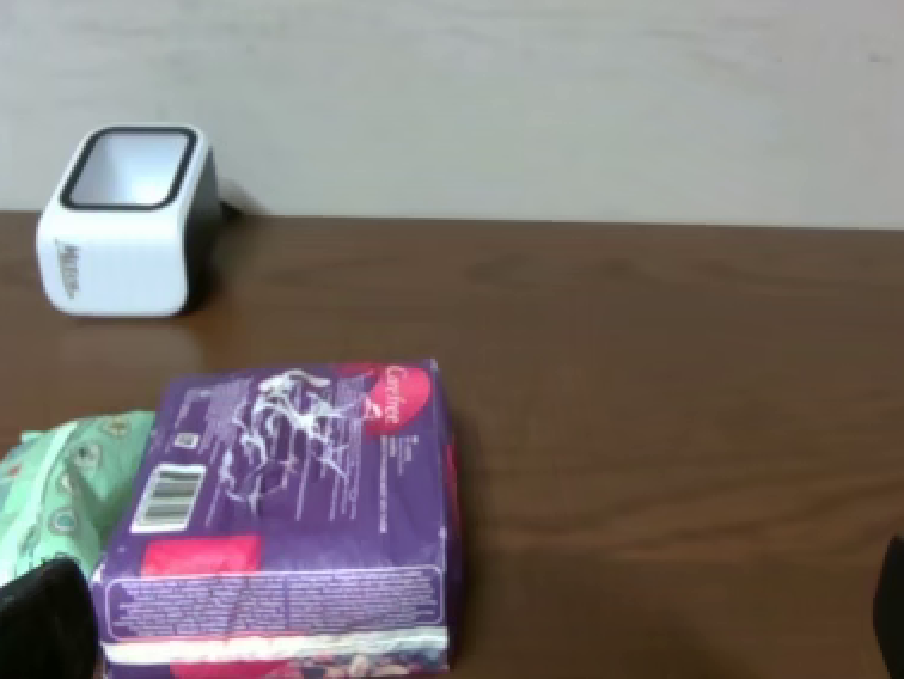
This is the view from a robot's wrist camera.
[INFO] the purple pack at <276, 577> ahead of fingertips along the gripper's axis: 117 millimeters
